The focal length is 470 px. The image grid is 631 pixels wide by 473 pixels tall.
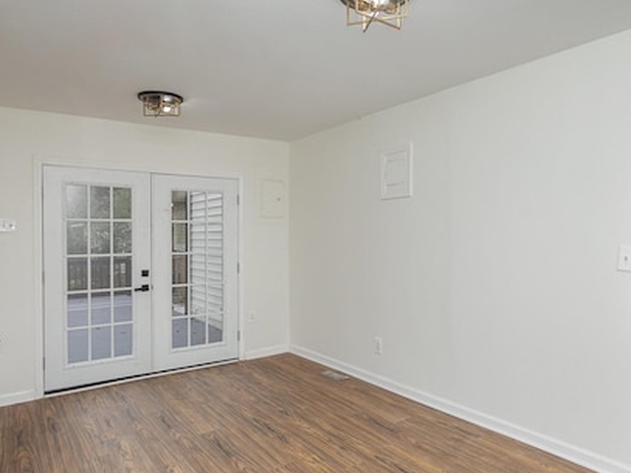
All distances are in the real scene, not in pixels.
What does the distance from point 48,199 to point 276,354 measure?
2.66 metres

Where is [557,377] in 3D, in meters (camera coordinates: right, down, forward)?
(1.44, 0.84, 2.74)

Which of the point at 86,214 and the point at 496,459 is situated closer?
the point at 496,459

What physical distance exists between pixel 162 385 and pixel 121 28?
9.75 feet

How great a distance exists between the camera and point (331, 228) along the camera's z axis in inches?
185

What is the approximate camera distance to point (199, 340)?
4.84 metres

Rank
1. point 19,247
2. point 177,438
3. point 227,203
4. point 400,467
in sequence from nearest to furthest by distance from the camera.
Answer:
point 400,467 → point 177,438 → point 19,247 → point 227,203

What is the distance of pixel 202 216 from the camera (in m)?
4.83

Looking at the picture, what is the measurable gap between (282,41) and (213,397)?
2771 mm

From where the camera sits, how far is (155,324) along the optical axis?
4567 millimetres

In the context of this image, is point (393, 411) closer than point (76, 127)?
Yes

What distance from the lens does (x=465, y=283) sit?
3.29 metres

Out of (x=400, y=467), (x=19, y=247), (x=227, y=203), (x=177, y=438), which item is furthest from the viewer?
(x=227, y=203)

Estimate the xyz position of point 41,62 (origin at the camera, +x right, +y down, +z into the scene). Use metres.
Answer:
(-1.63, -1.04, 2.94)

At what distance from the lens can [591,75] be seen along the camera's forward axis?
2.55 m

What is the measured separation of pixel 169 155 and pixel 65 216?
1.05 m

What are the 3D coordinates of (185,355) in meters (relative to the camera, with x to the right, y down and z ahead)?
(-1.27, 1.17, 4.74)

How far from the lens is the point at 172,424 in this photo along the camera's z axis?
3.36m

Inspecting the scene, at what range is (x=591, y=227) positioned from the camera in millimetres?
2563

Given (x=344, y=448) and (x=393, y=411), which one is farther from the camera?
(x=393, y=411)

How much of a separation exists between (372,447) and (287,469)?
0.56 metres

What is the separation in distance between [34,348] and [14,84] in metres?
2.09

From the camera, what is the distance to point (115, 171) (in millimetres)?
4389
